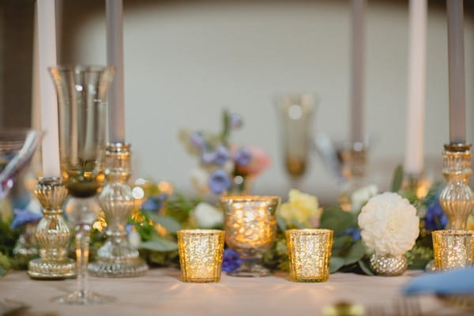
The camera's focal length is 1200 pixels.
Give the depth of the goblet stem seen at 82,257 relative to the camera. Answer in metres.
1.27
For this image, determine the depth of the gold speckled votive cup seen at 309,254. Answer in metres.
1.38
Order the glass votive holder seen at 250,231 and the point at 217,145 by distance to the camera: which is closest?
glass votive holder seen at 250,231
